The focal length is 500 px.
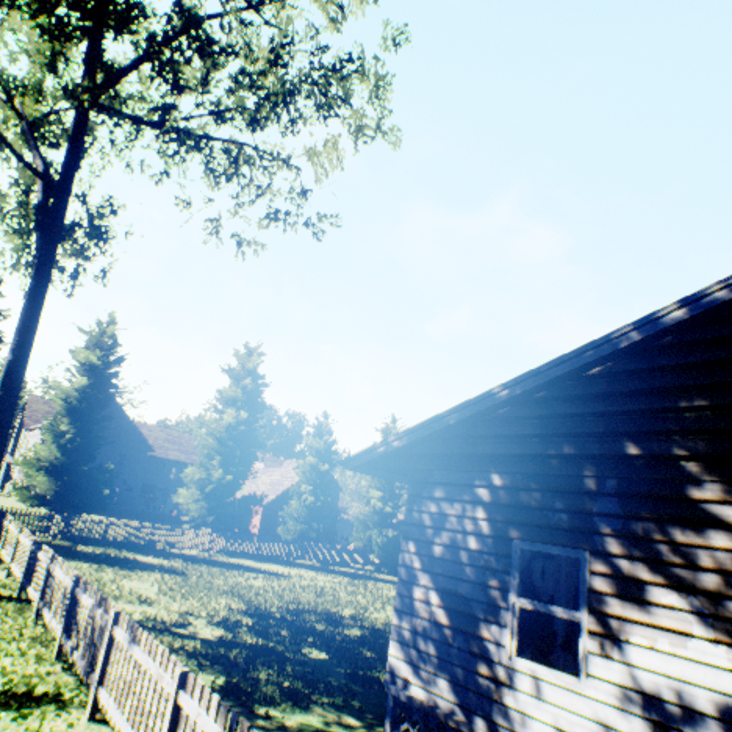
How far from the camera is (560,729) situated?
6.09 meters

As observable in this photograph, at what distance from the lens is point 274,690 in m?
8.97

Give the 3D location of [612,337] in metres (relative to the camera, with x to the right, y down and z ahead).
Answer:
(3.01, -0.33, 6.57)

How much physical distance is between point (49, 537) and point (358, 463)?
2065 centimetres

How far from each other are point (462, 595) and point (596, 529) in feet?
7.31

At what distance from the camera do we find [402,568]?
8442mm

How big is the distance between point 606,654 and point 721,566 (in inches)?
64.0

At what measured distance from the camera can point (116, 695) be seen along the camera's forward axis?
629cm

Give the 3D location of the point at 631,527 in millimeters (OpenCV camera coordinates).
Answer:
(3134, 1964, 6287)

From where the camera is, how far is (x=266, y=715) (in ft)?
25.6

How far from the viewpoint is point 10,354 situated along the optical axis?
41.9 ft

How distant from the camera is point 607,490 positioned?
21.7 feet

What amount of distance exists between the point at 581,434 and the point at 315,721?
631cm

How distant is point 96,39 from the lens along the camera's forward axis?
41.8 ft

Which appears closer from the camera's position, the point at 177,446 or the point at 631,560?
the point at 631,560

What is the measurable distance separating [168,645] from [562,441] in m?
9.10

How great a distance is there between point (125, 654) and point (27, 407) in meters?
59.7

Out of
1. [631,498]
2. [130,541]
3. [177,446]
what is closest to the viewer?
[631,498]

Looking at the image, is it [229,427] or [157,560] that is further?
[229,427]

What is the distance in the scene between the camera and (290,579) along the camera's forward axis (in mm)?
23968

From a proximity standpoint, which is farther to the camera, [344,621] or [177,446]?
[177,446]

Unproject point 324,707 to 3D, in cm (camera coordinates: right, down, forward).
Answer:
(-78, 620, 881)

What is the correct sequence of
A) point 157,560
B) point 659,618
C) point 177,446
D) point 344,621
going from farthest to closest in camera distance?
point 177,446 > point 157,560 > point 344,621 > point 659,618
